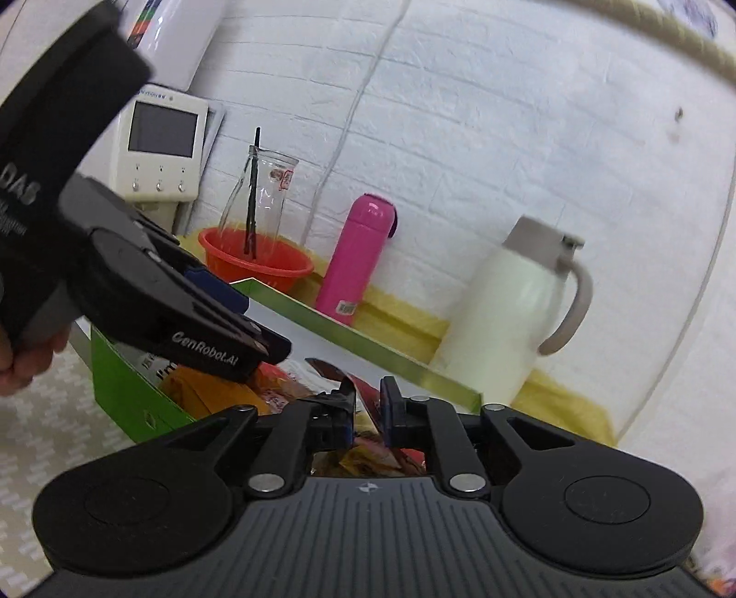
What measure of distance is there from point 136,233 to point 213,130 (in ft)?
2.03

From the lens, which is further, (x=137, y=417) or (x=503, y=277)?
(x=503, y=277)

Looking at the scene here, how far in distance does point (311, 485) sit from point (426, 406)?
47 millimetres

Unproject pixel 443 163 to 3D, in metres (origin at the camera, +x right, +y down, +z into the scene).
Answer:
(0.114, -0.212, 0.495)

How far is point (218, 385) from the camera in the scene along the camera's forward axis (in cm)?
19.9

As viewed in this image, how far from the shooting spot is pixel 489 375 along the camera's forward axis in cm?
40.3

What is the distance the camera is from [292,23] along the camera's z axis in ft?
1.73

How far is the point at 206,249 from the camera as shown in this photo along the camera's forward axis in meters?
0.43

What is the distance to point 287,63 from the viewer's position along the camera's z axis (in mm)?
547

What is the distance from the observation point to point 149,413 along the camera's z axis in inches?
6.66

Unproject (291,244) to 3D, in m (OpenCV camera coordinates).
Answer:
(-0.140, -0.100, 0.597)

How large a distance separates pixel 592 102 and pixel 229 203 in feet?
1.93

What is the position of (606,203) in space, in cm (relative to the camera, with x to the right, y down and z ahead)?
(36.0, -14.7, 41.8)

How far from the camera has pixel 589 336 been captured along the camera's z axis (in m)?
0.46

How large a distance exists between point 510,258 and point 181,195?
61.4 cm

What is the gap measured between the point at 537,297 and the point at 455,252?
0.557 feet

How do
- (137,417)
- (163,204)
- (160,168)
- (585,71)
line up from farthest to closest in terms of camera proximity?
(163,204), (160,168), (585,71), (137,417)

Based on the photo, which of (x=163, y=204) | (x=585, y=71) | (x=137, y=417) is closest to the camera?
(x=137, y=417)

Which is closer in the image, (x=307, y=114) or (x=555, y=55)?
(x=555, y=55)

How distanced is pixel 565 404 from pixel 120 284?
0.57 metres

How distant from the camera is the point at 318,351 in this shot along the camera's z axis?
1.171ft

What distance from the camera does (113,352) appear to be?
0.560 ft

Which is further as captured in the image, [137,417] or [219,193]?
[219,193]
